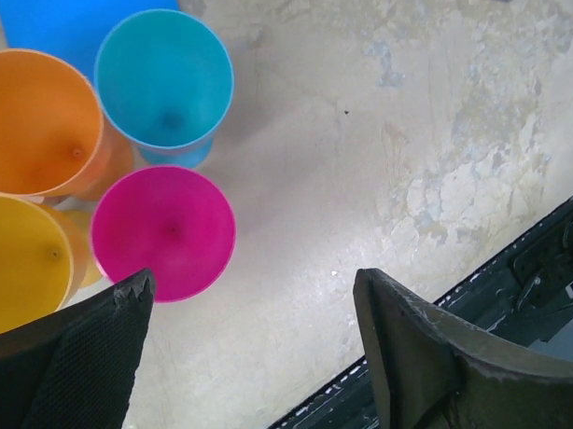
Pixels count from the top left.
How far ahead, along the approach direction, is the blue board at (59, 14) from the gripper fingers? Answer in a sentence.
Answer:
The gripper's remaining advance to be level with the blue board at (59, 14) is 30.3 centimetres.
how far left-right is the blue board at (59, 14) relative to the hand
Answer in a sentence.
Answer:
Lining my fingers up with the blue board at (59, 14) takes a sideways move of 20.2 centimetres left.
